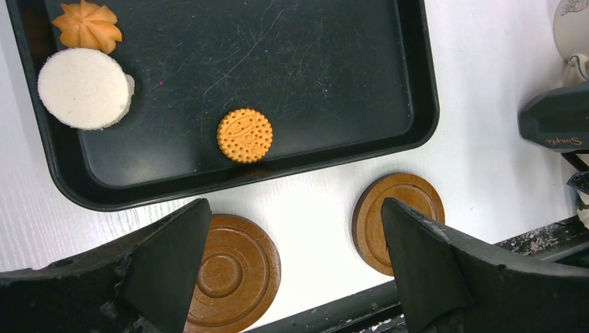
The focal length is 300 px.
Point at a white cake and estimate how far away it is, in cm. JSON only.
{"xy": [84, 88], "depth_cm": 21.0}
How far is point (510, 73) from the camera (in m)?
0.367
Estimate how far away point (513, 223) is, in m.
0.375
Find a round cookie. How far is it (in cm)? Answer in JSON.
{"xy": [244, 134], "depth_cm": 26.3}
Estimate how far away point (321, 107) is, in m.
0.295
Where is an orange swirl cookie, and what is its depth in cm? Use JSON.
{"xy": [87, 25], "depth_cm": 22.4}
